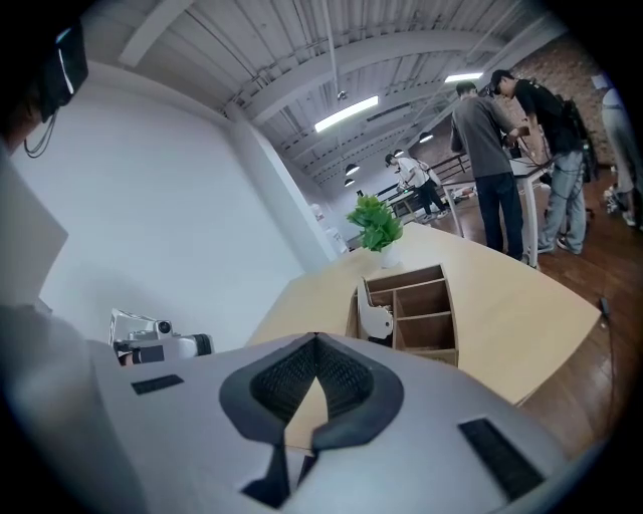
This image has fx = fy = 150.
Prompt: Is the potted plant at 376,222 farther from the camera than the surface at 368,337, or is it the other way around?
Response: The farther one is the potted plant at 376,222.

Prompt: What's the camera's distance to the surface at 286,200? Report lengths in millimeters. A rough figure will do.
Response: Its depth is about 1503 mm.

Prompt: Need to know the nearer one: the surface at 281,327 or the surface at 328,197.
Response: Looks like the surface at 281,327.

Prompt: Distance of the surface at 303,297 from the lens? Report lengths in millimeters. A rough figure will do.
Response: Estimated at 771 mm.

